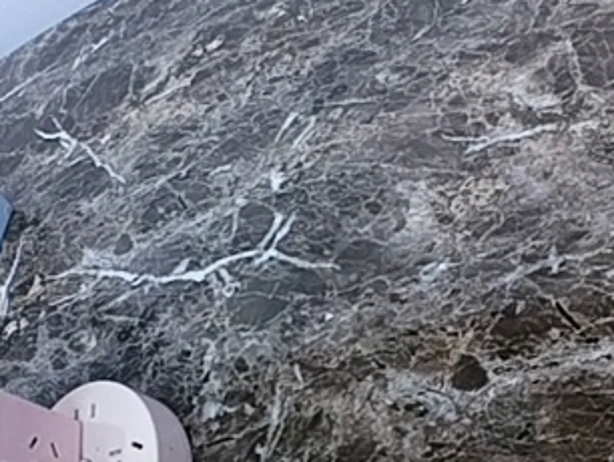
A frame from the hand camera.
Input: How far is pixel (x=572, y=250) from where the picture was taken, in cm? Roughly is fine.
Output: 29 centimeters.
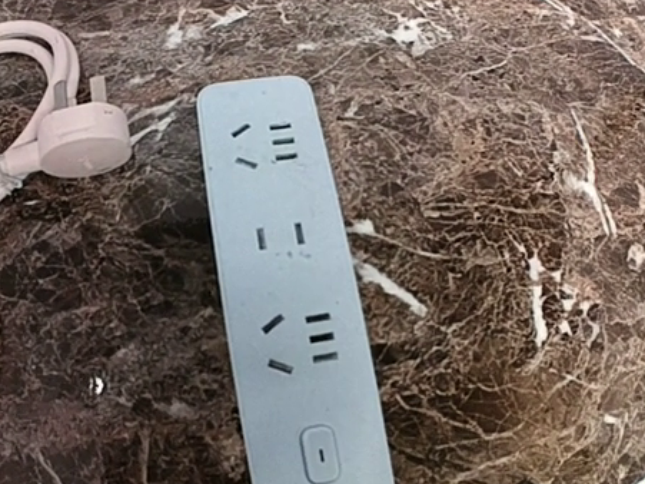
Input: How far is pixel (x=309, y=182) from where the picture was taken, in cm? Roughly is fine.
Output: 17 centimeters.
